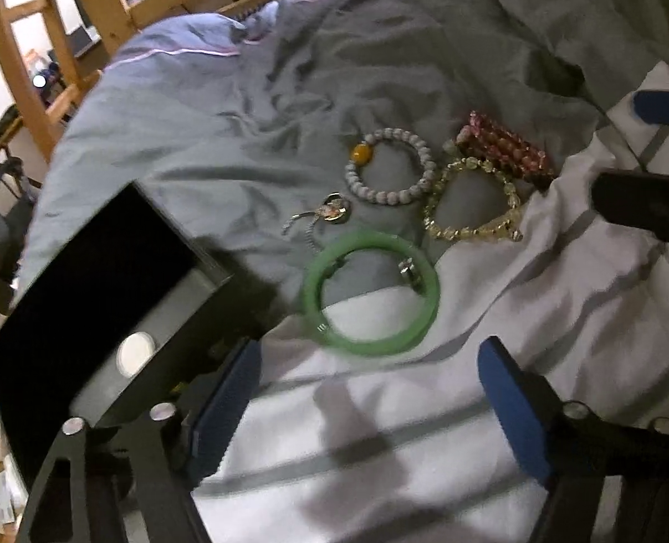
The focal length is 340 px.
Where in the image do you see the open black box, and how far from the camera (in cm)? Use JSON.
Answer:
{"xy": [98, 310], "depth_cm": 19.8}

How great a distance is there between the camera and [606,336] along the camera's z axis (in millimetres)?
104

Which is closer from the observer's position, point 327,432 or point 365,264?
point 327,432

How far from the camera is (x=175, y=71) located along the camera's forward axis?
39.5 centimetres

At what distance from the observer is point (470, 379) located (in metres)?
0.132

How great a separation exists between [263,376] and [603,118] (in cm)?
29.7

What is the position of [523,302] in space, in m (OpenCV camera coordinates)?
(0.089, 0.016, 0.145)

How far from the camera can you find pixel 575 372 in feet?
0.335

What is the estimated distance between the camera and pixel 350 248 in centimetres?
20.8

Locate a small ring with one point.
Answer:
(411, 272)

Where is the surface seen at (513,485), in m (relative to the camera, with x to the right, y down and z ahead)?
(0.066, 0.084, 0.100)

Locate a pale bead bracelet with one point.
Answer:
(390, 167)

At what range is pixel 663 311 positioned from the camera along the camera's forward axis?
0.373ft

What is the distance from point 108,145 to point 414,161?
327 mm

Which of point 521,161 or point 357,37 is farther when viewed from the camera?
point 357,37

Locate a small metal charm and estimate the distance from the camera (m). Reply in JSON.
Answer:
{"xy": [332, 213], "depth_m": 0.222}

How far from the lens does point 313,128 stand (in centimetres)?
25.3

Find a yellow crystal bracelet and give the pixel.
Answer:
[472,202]

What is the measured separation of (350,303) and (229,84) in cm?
34.6

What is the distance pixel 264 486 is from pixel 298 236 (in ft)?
0.500

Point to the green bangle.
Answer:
[371, 294]

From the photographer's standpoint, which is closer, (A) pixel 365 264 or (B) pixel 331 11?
(A) pixel 365 264

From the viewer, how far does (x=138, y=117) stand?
0.334 meters
